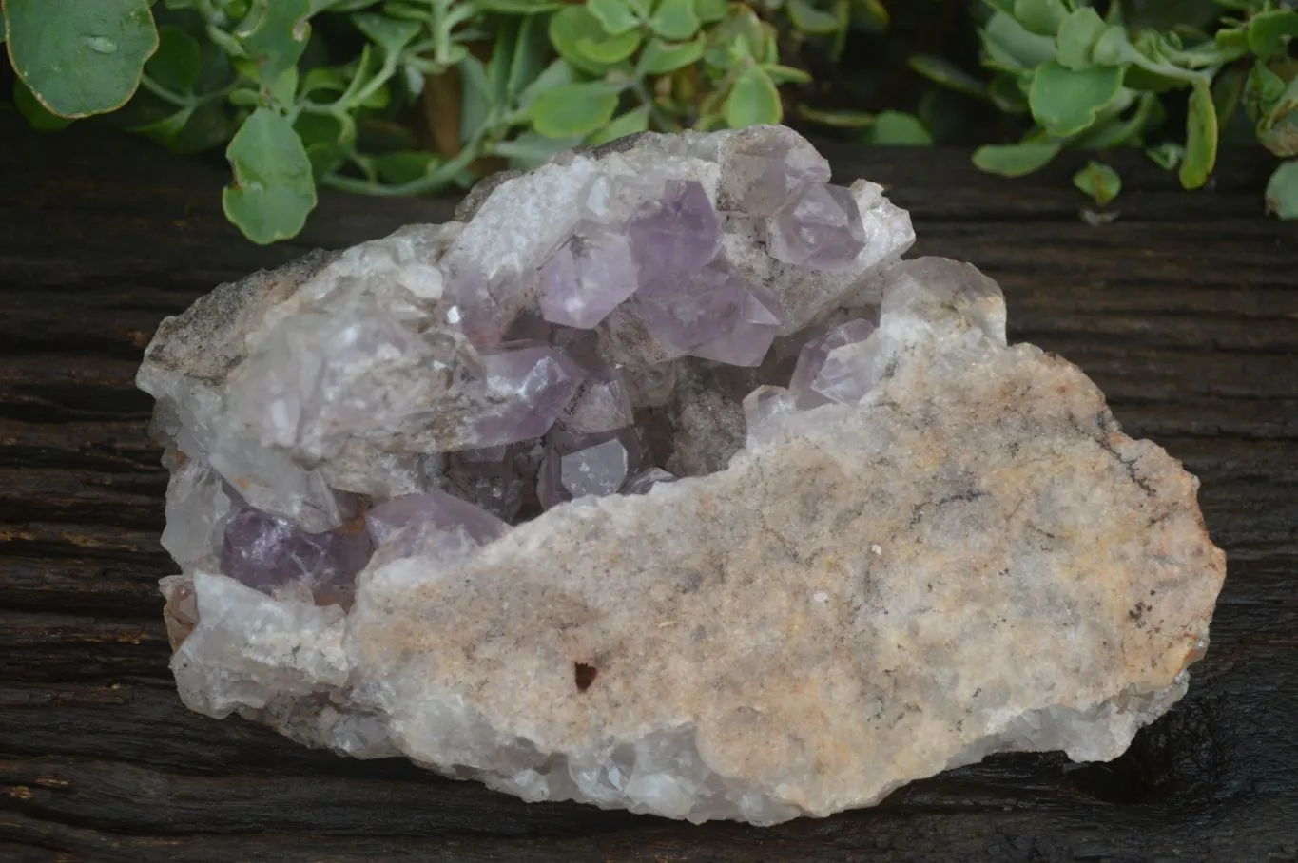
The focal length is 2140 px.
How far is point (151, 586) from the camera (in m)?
0.416
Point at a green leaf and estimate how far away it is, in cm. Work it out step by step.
Location: (267, 180)
Edges: (265, 108), (270, 241)
Size in pixels = sqrt((270 - 265)**2 + (241 - 108)**2) = 133 px
Real size ~ 2.7 cm
Distance from the camera = focal length * real size / size in pixels = 2140 * 2.7 / 133 = 43.4 cm
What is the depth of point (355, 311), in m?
0.350
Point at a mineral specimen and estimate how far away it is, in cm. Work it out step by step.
Location: (661, 501)
Edges: (155, 431), (1222, 556)
Size in pixels = sqrt((1222 - 155)**2 + (556 - 431)**2) = 1074 px
Real size ~ 18.1 cm
Distance from the camera = focal length * real size / size in pixels = 2140 * 18.1 / 1074 = 36.1 cm
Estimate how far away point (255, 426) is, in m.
0.350
